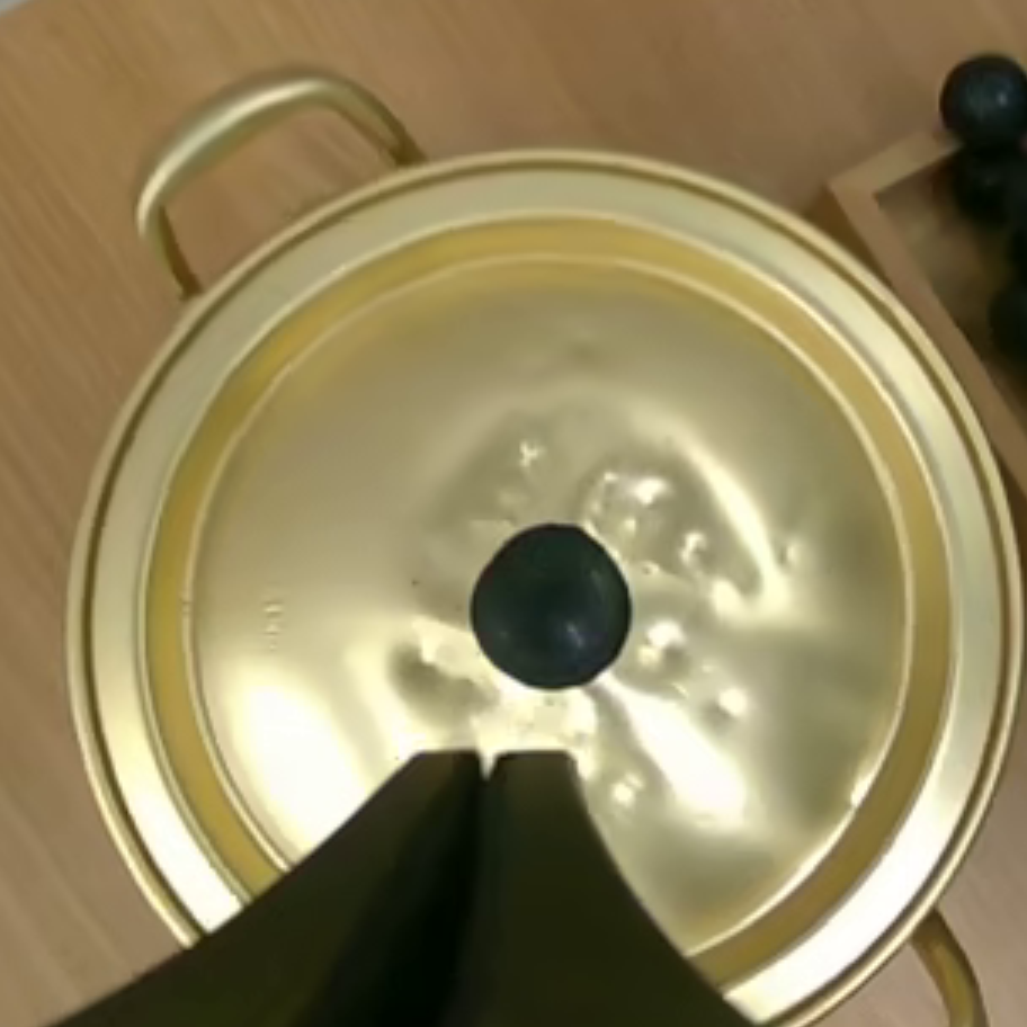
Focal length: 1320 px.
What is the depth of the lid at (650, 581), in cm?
23.8
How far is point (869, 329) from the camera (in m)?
0.247
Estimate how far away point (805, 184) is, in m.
0.330
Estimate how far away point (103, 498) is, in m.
0.234
